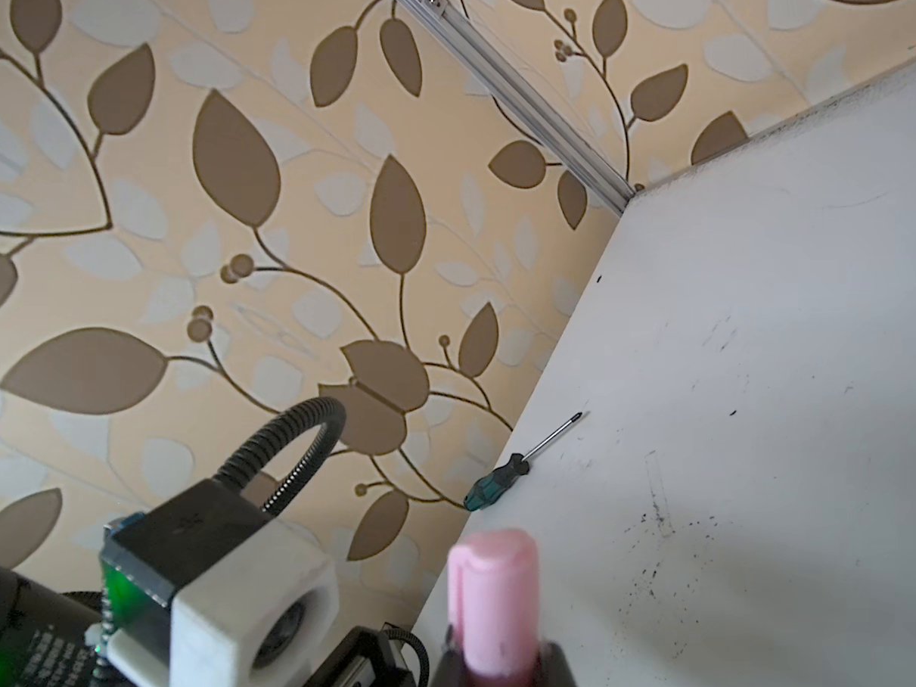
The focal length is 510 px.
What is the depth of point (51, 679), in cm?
16.0
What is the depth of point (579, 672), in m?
0.406
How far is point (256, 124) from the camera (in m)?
0.650
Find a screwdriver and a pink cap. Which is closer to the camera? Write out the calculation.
Screwdriver: at (491, 487), depth ≈ 64.2 cm
Pink cap: at (495, 560), depth ≈ 8.2 cm
Depths: 8.2 < 64.2
Closer: pink cap
